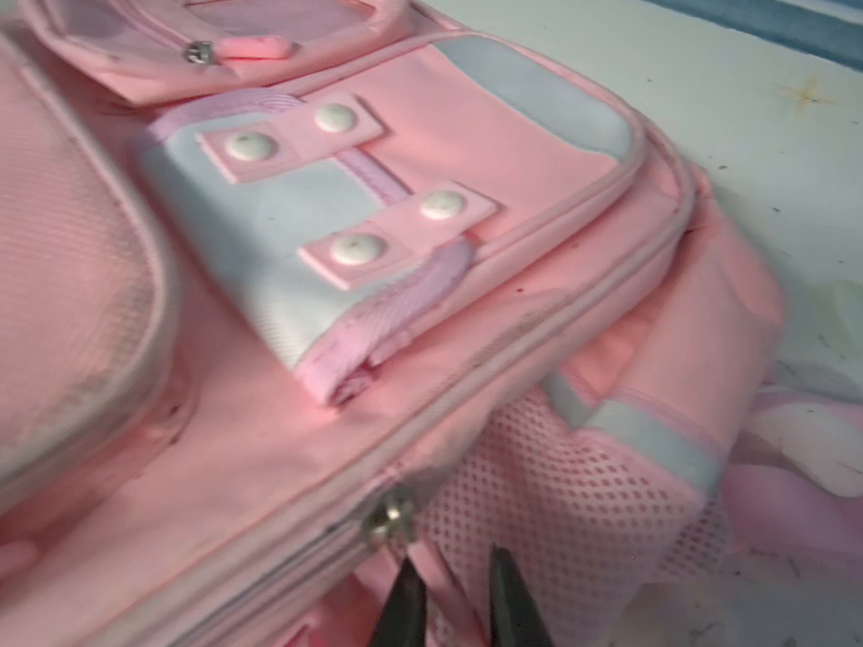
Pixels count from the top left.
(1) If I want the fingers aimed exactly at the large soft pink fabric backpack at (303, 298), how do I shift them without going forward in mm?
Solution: 37 to the left / 47 up
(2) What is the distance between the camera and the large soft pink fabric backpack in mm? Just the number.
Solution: 107
